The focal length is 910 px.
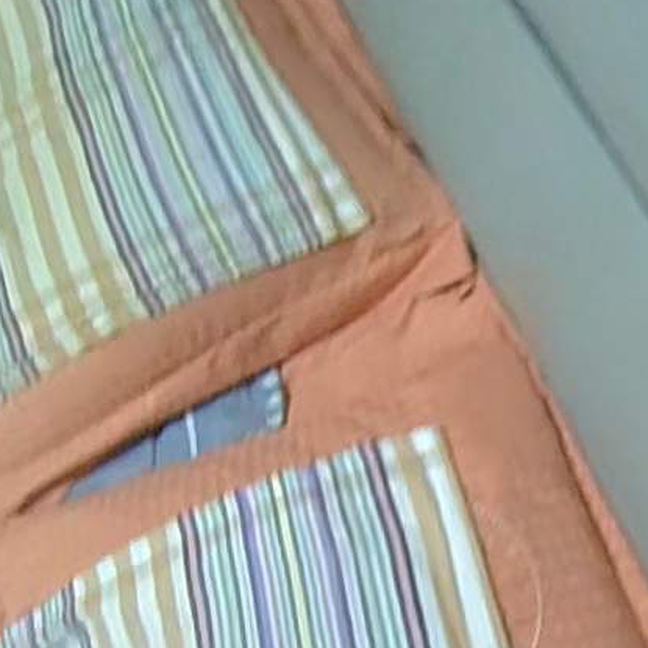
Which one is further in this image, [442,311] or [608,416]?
[442,311]

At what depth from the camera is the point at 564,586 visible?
0.575 meters

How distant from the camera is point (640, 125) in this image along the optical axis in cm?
50.1

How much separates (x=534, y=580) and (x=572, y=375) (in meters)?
0.152

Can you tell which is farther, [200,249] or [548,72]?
[200,249]

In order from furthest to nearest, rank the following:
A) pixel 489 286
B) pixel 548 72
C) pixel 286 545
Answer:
pixel 489 286
pixel 286 545
pixel 548 72

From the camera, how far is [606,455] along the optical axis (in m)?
0.625

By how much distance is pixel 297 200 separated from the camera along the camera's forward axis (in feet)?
2.431

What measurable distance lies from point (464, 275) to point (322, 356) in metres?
0.145

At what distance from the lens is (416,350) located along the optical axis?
0.762 metres

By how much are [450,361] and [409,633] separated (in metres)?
0.204

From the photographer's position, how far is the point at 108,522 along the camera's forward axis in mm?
706

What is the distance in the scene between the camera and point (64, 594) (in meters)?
0.682

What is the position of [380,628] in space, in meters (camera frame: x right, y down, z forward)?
(0.036, 0.189, 0.567)

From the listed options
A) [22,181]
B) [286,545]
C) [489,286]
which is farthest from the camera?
[22,181]

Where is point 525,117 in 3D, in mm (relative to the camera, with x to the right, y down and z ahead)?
(134, -136, 594)

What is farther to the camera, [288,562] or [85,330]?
[85,330]

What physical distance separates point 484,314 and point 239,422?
22.4cm

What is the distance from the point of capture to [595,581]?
22.90 inches

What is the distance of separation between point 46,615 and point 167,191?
335 millimetres

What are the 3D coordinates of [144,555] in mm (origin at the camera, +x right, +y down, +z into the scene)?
(-122, 160, 650)

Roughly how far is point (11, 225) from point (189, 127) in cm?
16.9

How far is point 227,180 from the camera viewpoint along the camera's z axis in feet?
2.464
